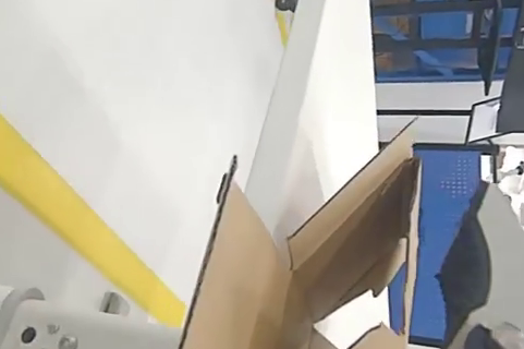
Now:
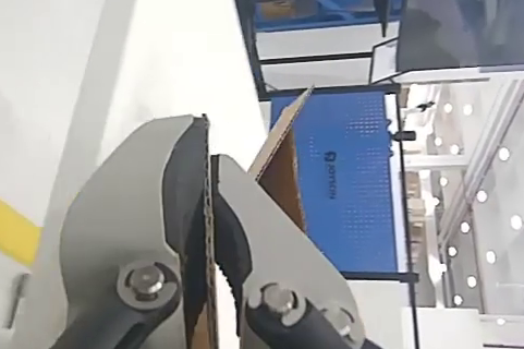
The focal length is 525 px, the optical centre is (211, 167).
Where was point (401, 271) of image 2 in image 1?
hidden
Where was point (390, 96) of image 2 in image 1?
[486, 157]
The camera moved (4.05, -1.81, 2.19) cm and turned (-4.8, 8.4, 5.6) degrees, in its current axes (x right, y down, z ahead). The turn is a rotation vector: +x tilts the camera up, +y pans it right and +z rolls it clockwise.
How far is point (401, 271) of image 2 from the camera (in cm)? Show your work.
In image 1: hidden, so can't triangulate
Depth by eye: about 355.3 cm
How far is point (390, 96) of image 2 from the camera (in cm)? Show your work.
In image 1: (486, 157)
Lens distortion: small
Corrected for the turn = (486, 157) rotated by (4.8, -8.4, -5.6) degrees = (392, 93)
Shift in y = 93 - 96 = -3 px, too small to triangulate
Depth by eye: about 429.2 cm
